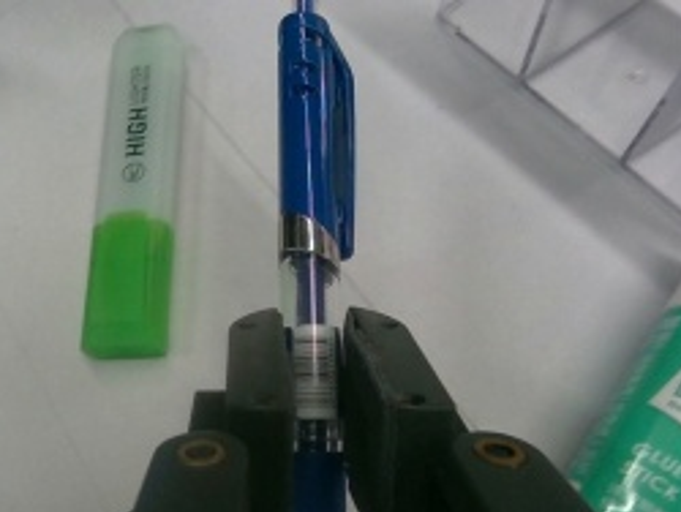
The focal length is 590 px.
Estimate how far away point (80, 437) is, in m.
0.167
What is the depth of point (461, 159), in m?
0.184
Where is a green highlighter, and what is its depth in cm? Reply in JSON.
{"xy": [132, 254], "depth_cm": 17.0}
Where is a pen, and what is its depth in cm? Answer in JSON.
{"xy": [314, 80], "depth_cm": 9.9}
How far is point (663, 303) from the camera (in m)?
0.159
